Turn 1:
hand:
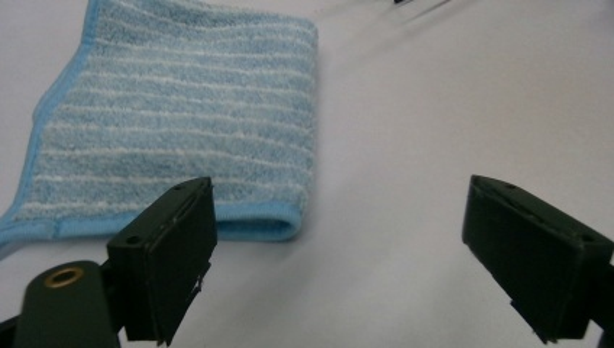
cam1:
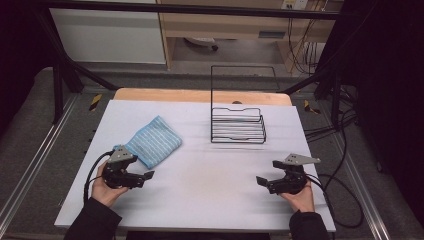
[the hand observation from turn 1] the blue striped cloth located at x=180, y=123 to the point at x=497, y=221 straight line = 15 cm
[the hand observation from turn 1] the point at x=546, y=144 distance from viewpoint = 20 cm
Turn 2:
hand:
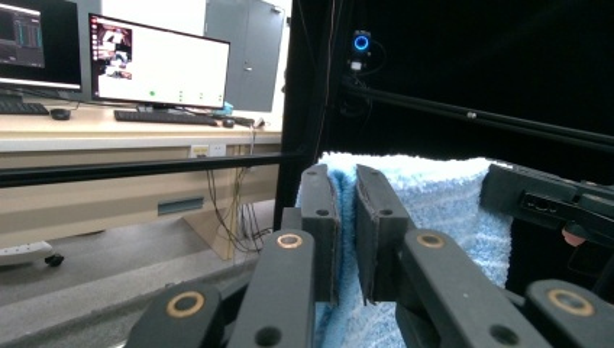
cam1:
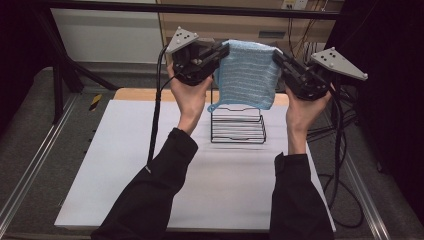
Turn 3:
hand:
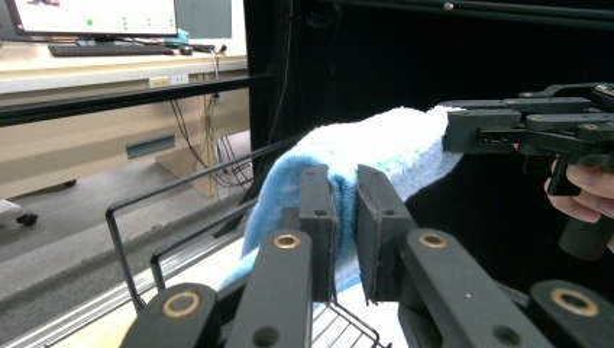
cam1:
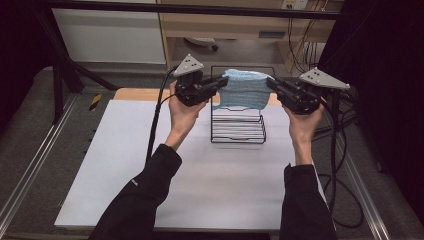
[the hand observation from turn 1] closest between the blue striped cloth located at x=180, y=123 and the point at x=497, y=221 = the point at x=497, y=221
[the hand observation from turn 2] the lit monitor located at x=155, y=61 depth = 147 cm
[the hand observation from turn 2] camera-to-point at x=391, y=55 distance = 123 cm
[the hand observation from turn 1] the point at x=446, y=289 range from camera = 15 cm
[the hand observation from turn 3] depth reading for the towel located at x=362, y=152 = 12 cm
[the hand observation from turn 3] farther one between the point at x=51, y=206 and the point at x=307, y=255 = the point at x=51, y=206
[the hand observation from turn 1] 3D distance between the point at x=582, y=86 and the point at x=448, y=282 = 20 cm
